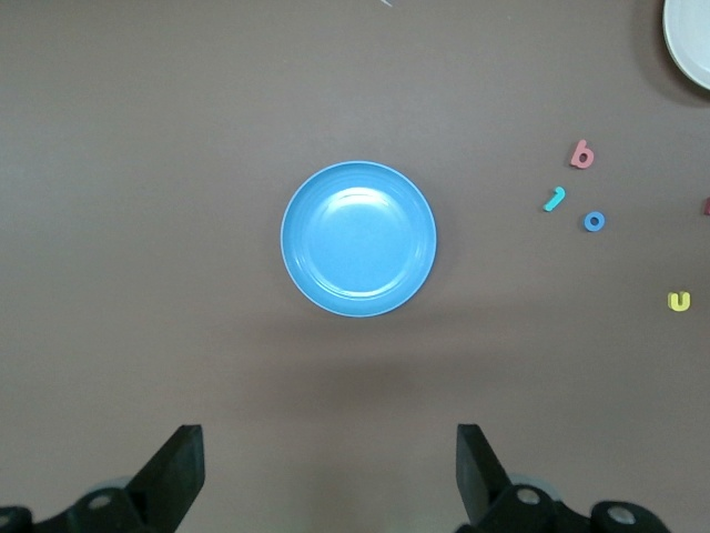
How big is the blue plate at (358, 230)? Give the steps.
Actual size ~ 19.6 cm
Opposite edges: (358, 161), (358, 315)
Size in the image = 315 - 161 = 154 px
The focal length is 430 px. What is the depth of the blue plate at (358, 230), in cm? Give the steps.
Distance from the camera = focal length * actual size / size in the image = 430 * 19.6 / 154 = 54.7 cm
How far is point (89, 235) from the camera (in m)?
0.586
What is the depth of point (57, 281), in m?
0.597
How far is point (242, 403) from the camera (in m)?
0.608
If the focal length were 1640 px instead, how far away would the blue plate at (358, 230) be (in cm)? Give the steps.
Distance from the camera = focal length * actual size / size in the image = 1640 * 19.6 / 154 = 208.7 cm
